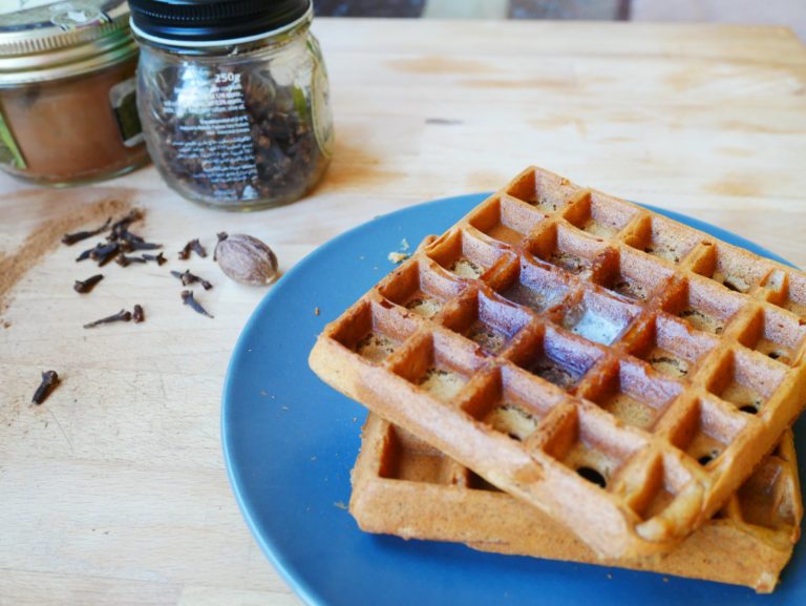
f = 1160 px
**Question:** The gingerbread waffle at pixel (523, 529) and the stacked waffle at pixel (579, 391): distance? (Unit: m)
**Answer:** roughly 0.038 metres

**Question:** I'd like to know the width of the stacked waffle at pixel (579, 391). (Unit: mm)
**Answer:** 96 millimetres

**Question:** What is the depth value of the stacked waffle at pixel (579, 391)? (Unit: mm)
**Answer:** I'd say 300 millimetres.

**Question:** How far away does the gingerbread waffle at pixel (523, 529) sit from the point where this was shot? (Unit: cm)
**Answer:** Approximately 29.6 centimetres.

